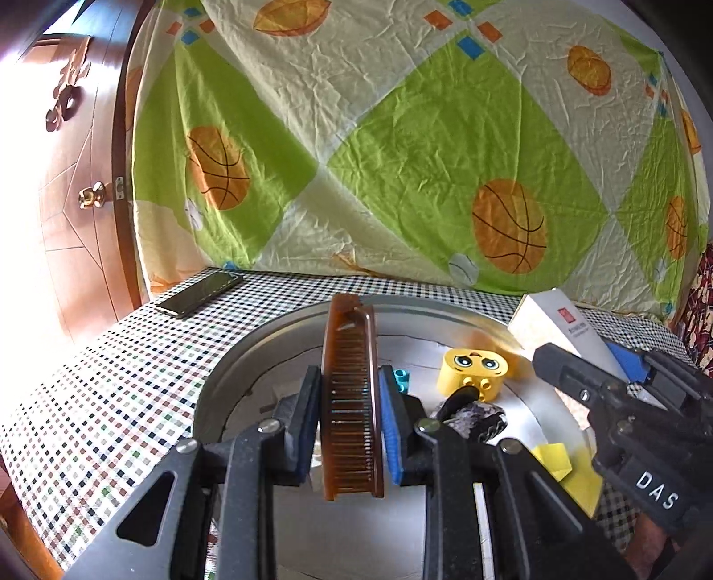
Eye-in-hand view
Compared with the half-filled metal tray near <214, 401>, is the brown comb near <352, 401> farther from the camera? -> No
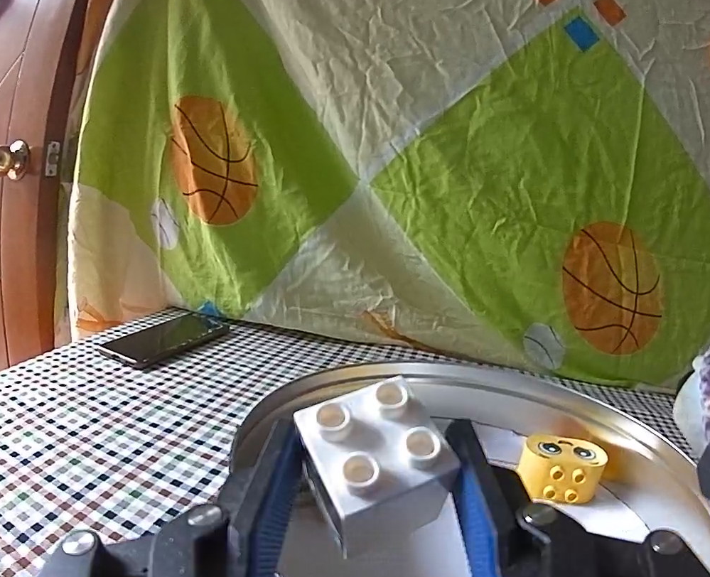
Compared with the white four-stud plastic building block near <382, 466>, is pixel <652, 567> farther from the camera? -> No
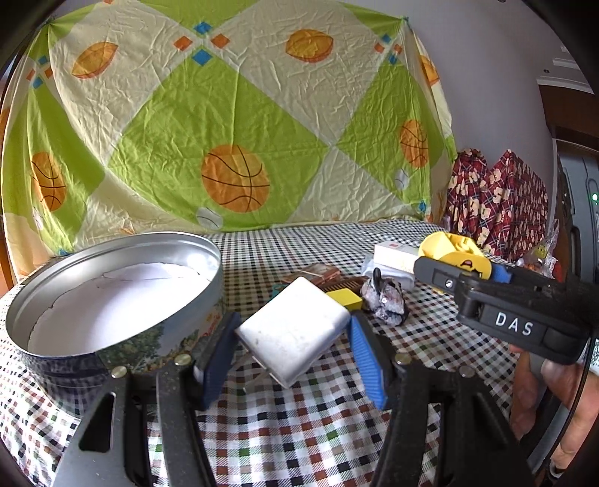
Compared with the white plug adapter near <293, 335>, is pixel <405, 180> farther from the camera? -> Yes
